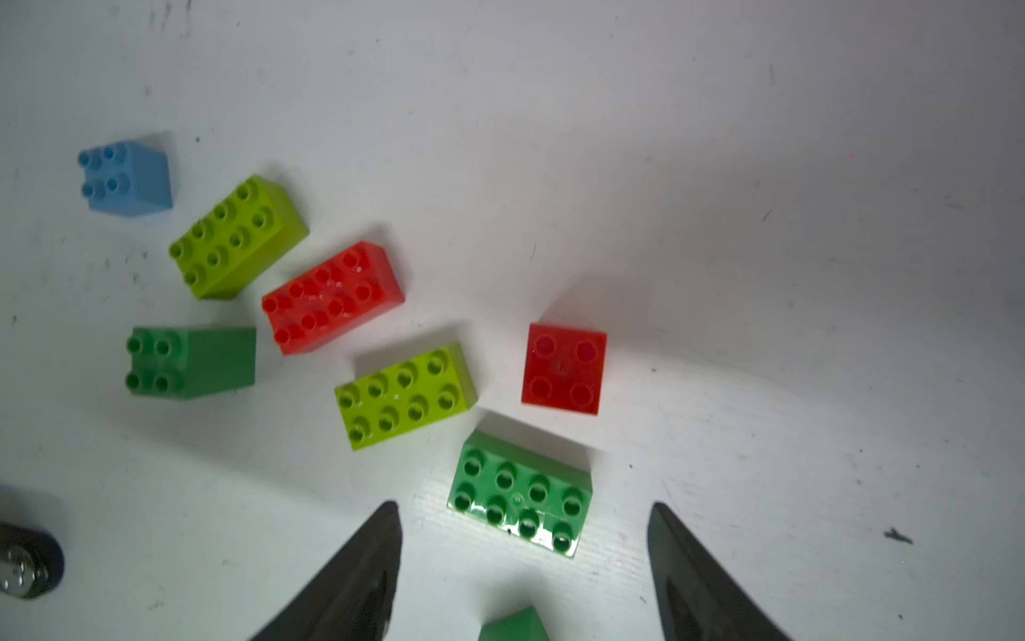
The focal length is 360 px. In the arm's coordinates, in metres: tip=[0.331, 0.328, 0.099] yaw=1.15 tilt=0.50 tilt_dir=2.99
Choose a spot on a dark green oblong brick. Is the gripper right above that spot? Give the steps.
Dark green oblong brick: pixel (518, 493)
Going straight down, the gripper lands at: (544, 426)
Gap right in the picture ≈ -0.011 m
Gap up in the picture ≈ -0.025 m
Picture right, in the arm's axes = (cos(yaw), sin(yaw)) = (cos(1.15), sin(1.15)) = (0.408, 0.913)
Picture up, in the arm's axes = (-sin(yaw), cos(yaw)) = (-0.913, 0.408)
Move = gap right × picture right + gap up × picture up = -0.011 × (0.408, 0.913) + (-0.025) × (-0.913, 0.408) = (0.018, -0.020) m
New position = tip + move = (0.331, 0.328) + (0.018, -0.020) = (0.349, 0.308) m
Length of the move = √(0.018² + (-0.020)²) = 0.027 m
Lined up (within 0.02 m)? 0.027 ≥ 0.02, so no
